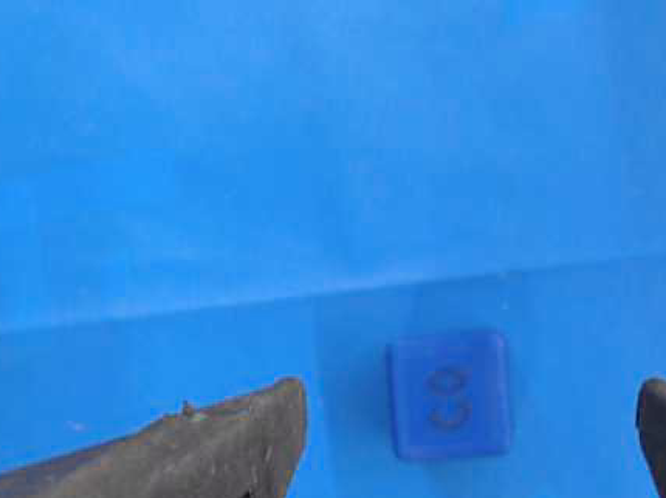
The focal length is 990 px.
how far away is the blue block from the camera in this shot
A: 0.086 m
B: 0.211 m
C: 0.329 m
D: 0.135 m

C

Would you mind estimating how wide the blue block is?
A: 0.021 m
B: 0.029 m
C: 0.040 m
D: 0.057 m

C

